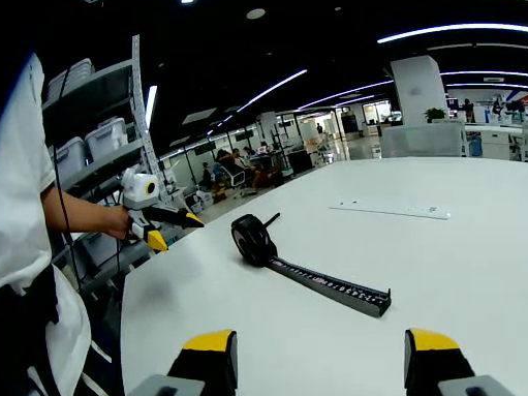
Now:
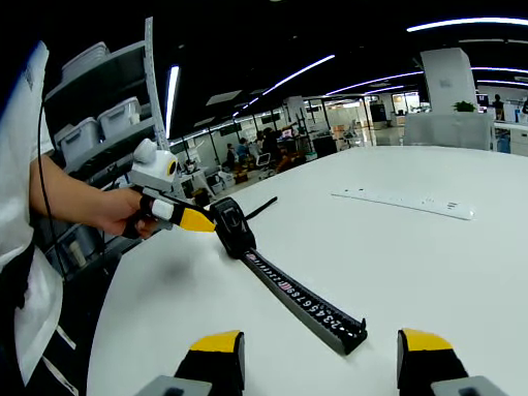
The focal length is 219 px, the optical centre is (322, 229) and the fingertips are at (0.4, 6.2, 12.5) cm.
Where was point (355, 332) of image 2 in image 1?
[384, 299]
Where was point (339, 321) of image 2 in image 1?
[370, 295]
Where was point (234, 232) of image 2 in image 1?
[260, 244]
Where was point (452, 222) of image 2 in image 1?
[435, 224]
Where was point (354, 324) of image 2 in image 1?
[382, 294]
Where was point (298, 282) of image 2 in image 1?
[328, 276]
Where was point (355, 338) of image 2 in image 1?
[385, 304]
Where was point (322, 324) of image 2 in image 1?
[359, 299]
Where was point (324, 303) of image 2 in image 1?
[355, 286]
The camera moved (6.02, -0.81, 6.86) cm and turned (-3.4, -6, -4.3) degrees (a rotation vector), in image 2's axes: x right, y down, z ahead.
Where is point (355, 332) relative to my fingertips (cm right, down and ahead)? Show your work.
In image 1: (384, 299)
Lens distortion: small
With the camera's turn undone = (384, 299) rotated by (3.4, 6, 4.3) degrees = (403, 292)
Disparity in x = 403 - 355 = 48 px
Pixels from centre = 403 - 322 = 81 px
Depth = (focal length × move right - pixels from centre × move ahead) / disparity = (219 × 6.02 - 81 × 6.86) / 48 = (1318.38 - 555.66) / 48 = 762.72 / 48 = 15.9 cm
Right of the camera ≈ 2.6 cm
Down from the camera ≈ 8.2 cm
From the fingertips = (right, down, depth) - fingertips = (2.6, 8.2, 15.9) - (0.4, 6.2, 12.5) = (2.2, 2.0, 3.4) cm
Between the fingers? no
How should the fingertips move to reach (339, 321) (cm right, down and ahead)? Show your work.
In image 1: (370, 295)
Lens distortion: small
With the camera's turn undone = (370, 295) rotated by (3.4, 6, 4.3) degrees = (389, 287)
Disparity in x = 389 - 339 = 50 px
Pixels from centre = 389 - 322 = 67 px
Depth = (focal length × move right - pixels from centre × move ahead) / disparity = (219 × 6.02 - 67 × 6.86) / 50 = (1318.38 - 459.62) / 50 = 858.76 / 50 = 17.2 cm
Right of the camera ≈ 1.4 cm
Down from the camera ≈ 7.7 cm
From the fingertips = (right, down, depth) - fingertips = (1.4, 7.7, 17.2) - (0.4, 6.2, 12.5) = (1.0, 1.5, 4.7) cm
Between the fingers? no
